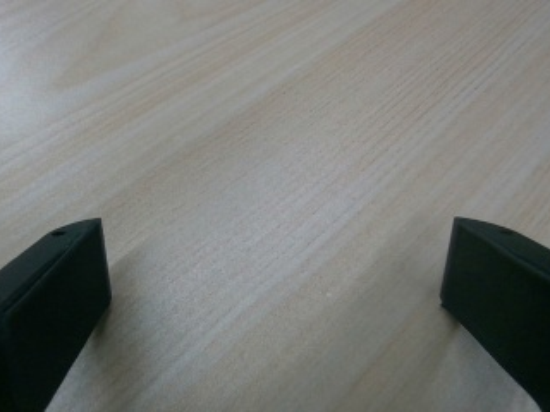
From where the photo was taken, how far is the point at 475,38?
160 millimetres

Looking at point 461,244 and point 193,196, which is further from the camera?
point 193,196

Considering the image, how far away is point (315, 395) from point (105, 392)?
0.053 metres

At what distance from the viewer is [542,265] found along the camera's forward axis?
0.068 m

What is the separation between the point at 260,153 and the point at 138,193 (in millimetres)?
42

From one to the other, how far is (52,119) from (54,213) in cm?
3.9

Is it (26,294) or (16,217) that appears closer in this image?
(26,294)

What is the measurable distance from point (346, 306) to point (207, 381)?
0.139 feet

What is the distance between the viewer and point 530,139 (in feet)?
0.446

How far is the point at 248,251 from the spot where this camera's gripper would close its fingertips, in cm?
1.1

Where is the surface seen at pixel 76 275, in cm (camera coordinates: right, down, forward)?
(-4.0, 1.4, 7.1)

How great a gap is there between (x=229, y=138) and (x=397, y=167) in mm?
58

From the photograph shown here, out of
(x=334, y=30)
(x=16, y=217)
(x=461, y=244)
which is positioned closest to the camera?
(x=461, y=244)

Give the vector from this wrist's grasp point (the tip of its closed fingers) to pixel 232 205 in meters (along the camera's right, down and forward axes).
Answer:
(-0.014, -0.008, 0.003)

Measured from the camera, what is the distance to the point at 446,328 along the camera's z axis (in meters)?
0.105

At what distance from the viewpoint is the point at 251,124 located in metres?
0.132

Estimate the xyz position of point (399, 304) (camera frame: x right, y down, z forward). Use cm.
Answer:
(3.5, 2.8, 10.7)

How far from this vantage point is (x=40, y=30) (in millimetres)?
146

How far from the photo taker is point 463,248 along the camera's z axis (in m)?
0.085

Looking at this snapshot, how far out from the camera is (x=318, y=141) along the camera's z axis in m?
0.131

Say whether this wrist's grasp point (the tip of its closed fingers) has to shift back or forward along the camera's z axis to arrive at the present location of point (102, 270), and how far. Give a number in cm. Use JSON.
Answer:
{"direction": "back", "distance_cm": 3.2}

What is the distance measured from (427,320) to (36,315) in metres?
0.095

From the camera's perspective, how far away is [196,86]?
13.9 cm

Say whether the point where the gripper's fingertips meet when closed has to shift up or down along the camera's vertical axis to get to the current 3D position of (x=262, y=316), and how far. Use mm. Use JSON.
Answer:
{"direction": "down", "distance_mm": 23}

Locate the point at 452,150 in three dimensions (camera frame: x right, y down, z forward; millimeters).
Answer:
(61, -19, 133)

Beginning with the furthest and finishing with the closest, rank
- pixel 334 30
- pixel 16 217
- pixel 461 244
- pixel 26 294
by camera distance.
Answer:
pixel 334 30
pixel 16 217
pixel 461 244
pixel 26 294

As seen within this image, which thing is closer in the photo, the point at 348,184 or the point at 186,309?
the point at 186,309
